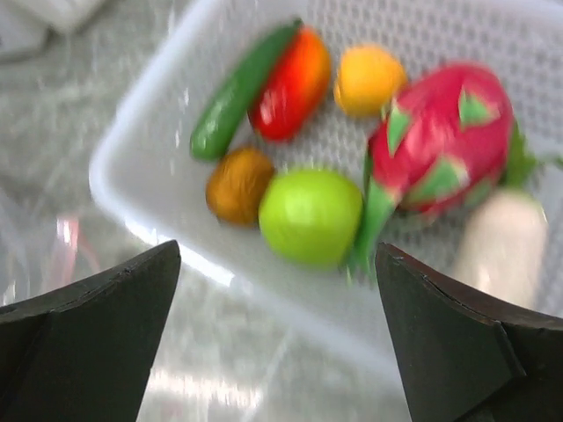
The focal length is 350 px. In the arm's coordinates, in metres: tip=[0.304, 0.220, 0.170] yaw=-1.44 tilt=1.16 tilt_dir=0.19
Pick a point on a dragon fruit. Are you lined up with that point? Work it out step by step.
Dragon fruit: at (438, 145)
Spot straight below the gripper: (309, 281)
Offset right in the image ≈ 0.092 m
Offset up in the image ≈ 0.078 m
Image right, in the arm's axes = (cos(yaw), sin(yaw)) = (cos(-1.44), sin(-1.44)) = (0.130, -0.991)
Image up, in the arm's axes = (-sin(yaw), cos(yaw)) = (0.991, 0.130)
Move = offset right × image right + offset up × image up = 0.092 × (0.130, -0.991) + 0.078 × (0.991, 0.130) = (0.089, -0.081) m
Target = tip + move = (0.304, 0.220) + (0.089, -0.081) = (0.393, 0.139) m
Length of the move = √(0.089² + (-0.081)²) = 0.120 m
Lined up (within 0.02 m)? 0.120 ≥ 0.02, so no
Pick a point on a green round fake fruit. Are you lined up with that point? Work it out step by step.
Green round fake fruit: at (310, 214)
Spot straight below the gripper: (309, 281)
Offset right in the image ≈ 0.008 m
Offset up in the image ≈ 0.037 m
Image right, in the arm's axes = (cos(yaw), sin(yaw)) = (cos(-1.44), sin(-1.44)) = (0.130, -0.991)
Image up, in the arm's axes = (-sin(yaw), cos(yaw)) = (0.991, 0.130)
Move = offset right × image right + offset up × image up = 0.008 × (0.130, -0.991) + 0.037 × (0.991, 0.130) = (0.038, -0.003) m
Target = tip + move = (0.304, 0.220) + (0.038, -0.003) = (0.342, 0.217) m
Length of the move = √(0.038² + (-0.003)²) = 0.038 m
Lined up (within 0.02 m)? 0.038 ≥ 0.02, so no
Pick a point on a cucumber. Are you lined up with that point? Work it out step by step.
Cucumber: at (214, 132)
Spot straight below the gripper: (309, 281)
Offset right in the image ≈ -0.071 m
Offset up in the image ≈ 0.114 m
Image right, in the arm's axes = (cos(yaw), sin(yaw)) = (cos(-1.44), sin(-1.44)) = (0.130, -0.991)
Image up, in the arm's axes = (-sin(yaw), cos(yaw)) = (0.991, 0.130)
Move = offset right × image right + offset up × image up = -0.071 × (0.130, -0.991) + 0.114 × (0.991, 0.130) = (0.104, 0.085) m
Target = tip + move = (0.304, 0.220) + (0.104, 0.085) = (0.408, 0.305) m
Length of the move = √(0.104² + 0.085²) = 0.134 m
Lined up (within 0.02 m)? 0.134 ≥ 0.02, so no
